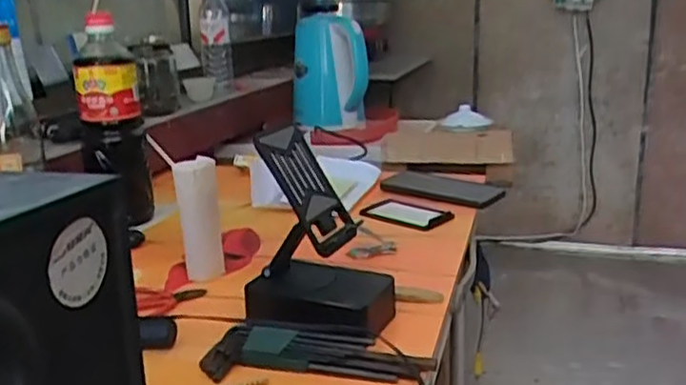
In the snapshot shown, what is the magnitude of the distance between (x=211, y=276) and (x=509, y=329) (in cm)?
98.2

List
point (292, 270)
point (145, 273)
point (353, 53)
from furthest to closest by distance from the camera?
point (353, 53) > point (145, 273) > point (292, 270)

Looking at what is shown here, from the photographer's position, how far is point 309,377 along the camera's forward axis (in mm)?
540

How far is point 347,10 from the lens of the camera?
2.203m

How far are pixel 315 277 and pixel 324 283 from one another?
0.017m

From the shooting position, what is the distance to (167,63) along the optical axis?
116.0cm

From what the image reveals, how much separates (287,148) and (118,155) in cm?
36.9

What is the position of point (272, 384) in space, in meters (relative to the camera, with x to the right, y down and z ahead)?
(-0.053, 0.147, 0.531)

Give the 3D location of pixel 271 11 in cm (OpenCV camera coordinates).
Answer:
(-20.7, -52.0, 200.5)

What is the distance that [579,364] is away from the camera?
150.1cm

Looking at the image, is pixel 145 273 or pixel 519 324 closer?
pixel 145 273

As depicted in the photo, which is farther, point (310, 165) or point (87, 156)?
point (87, 156)

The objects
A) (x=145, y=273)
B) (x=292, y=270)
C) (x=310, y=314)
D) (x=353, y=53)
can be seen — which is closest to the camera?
(x=310, y=314)

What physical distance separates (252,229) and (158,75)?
1.352ft

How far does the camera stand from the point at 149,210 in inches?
36.81

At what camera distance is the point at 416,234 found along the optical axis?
0.829 metres

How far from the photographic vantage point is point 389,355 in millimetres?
542

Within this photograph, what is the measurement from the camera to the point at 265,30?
2.049 m

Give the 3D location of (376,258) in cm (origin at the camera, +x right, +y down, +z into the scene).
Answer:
(3.7, 7.3, 77.1)

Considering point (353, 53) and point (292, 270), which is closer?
point (292, 270)

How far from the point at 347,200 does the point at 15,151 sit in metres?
0.450

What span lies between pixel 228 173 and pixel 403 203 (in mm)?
335

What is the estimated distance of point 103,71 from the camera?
2.729ft
